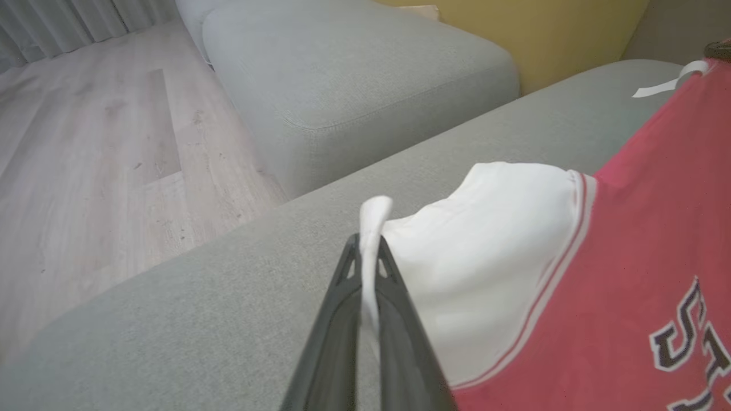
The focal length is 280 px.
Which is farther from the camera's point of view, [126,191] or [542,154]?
[126,191]

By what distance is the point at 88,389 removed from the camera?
19.6 cm

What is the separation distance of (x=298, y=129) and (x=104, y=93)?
5.962 feet

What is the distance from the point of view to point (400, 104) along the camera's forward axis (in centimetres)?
50.5

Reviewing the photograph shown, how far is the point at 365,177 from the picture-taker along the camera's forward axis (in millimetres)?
332

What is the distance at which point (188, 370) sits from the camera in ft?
0.640

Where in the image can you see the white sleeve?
(485,239)

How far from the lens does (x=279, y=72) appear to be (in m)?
0.581

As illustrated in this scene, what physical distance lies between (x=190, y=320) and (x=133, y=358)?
4.8 centimetres

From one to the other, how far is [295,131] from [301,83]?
0.117 meters

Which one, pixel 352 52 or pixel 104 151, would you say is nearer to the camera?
pixel 352 52

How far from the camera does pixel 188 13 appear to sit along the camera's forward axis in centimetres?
134.9

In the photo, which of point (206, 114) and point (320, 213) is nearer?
point (320, 213)

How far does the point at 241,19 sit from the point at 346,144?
0.735m

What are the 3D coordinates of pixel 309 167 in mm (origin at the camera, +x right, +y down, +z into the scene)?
(-98, -89, 494)

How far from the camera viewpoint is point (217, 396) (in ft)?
0.595

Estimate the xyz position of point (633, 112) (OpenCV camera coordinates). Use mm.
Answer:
(349, -138, 348)

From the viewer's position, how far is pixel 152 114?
1280 millimetres
